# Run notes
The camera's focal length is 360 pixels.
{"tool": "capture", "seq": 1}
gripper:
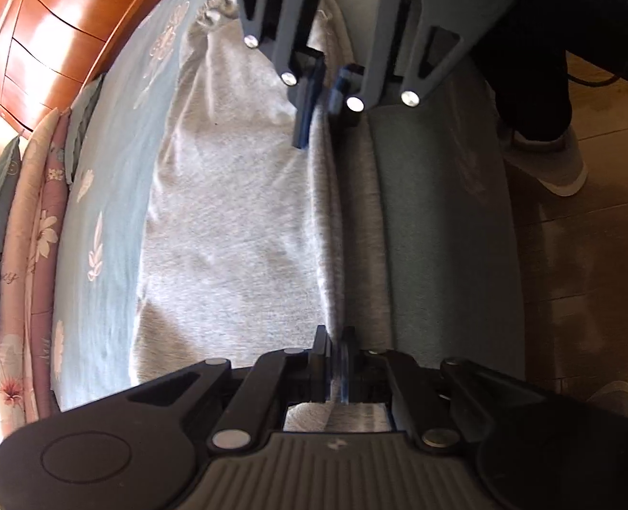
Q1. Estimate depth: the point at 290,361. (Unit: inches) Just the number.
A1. 4

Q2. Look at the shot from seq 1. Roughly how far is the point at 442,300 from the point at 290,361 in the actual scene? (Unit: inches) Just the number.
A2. 3

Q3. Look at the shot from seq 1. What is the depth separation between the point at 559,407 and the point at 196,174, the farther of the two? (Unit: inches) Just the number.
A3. 8

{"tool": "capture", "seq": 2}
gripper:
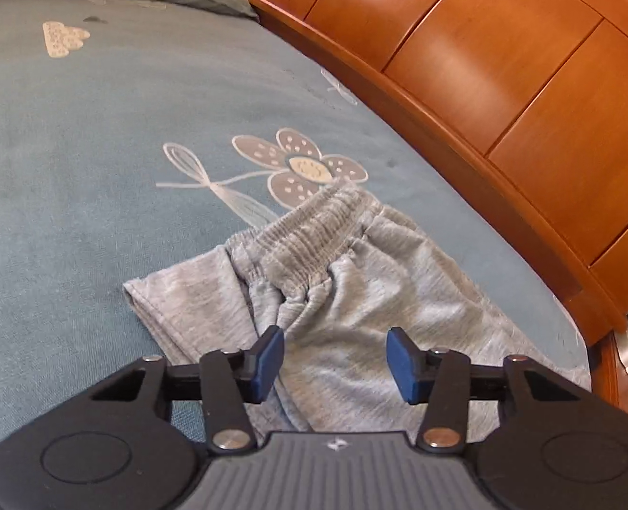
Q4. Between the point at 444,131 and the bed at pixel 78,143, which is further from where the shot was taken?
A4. point at 444,131

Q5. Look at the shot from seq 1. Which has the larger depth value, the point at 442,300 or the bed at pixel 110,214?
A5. bed at pixel 110,214

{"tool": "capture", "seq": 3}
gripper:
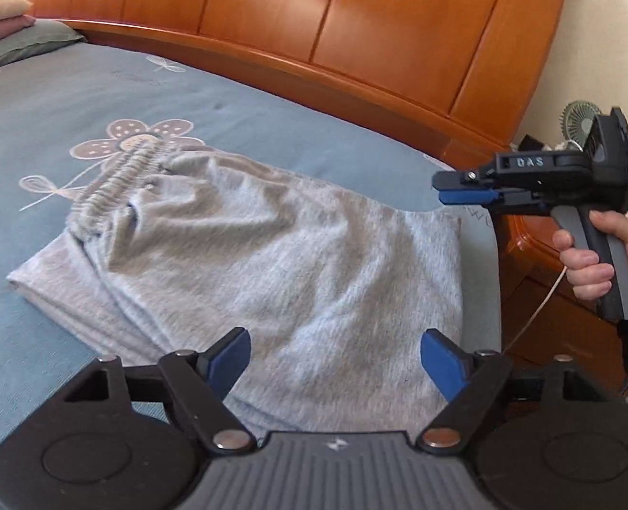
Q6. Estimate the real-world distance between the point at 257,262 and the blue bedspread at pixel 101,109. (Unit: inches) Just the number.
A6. 15

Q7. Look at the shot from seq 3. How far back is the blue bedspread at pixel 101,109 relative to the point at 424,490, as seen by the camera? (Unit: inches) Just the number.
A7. 14

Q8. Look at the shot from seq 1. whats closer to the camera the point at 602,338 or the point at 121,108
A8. point at 602,338

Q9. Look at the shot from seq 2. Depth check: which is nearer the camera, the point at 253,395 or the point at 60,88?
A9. point at 253,395

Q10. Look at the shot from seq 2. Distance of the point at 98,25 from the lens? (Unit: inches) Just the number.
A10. 14

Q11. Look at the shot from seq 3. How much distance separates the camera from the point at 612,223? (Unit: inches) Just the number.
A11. 7

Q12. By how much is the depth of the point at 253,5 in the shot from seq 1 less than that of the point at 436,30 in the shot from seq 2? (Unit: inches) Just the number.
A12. 15

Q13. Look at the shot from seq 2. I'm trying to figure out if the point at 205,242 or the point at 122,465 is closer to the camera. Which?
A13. point at 122,465

